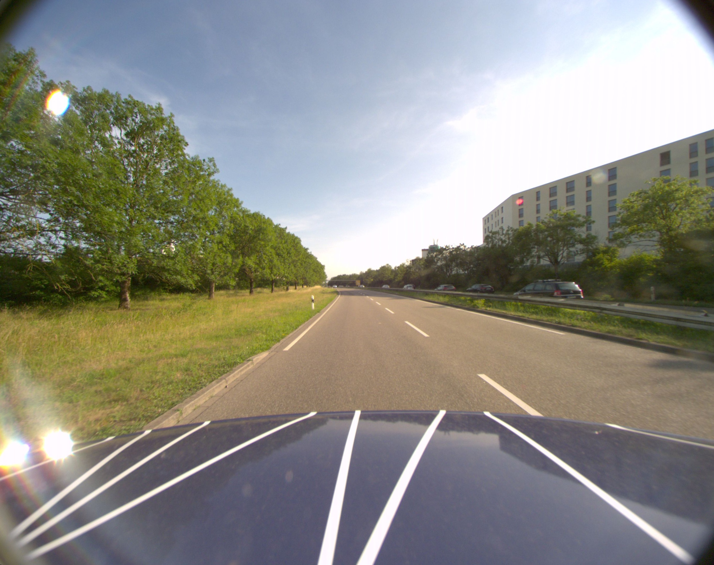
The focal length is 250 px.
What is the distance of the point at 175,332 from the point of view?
9.54 metres

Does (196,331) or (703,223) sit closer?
(196,331)

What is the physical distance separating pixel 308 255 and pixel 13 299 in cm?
4310

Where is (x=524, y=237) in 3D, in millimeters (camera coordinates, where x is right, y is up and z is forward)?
(20289, 5800, 30640)

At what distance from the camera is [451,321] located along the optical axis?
10606 mm

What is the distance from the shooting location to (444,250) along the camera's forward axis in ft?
194

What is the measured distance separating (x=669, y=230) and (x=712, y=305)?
763cm

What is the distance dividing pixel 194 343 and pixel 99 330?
3859 millimetres

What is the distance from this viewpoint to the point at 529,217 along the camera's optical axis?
5863 cm

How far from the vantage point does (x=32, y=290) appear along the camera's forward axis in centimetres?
1682

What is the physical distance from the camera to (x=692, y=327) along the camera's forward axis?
5.96 metres

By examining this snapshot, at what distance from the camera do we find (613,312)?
7.75m

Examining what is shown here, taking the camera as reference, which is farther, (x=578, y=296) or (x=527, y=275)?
(x=527, y=275)

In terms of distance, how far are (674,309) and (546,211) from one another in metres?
50.6

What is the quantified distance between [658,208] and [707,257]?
4368 mm

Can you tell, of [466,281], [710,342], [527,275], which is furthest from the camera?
[466,281]

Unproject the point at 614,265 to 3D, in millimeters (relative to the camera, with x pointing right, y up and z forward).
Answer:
(23937, 1852, 23472)

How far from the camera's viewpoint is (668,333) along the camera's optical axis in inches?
259

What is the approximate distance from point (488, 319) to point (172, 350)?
11.7 meters

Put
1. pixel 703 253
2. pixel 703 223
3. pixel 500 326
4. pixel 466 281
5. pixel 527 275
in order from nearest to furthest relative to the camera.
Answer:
1. pixel 500 326
2. pixel 703 253
3. pixel 703 223
4. pixel 527 275
5. pixel 466 281

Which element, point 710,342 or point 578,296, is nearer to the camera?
point 710,342

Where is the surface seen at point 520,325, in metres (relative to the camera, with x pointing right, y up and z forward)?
(5.97, -1.48, 9.25)

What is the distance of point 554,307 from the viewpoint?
33.0ft
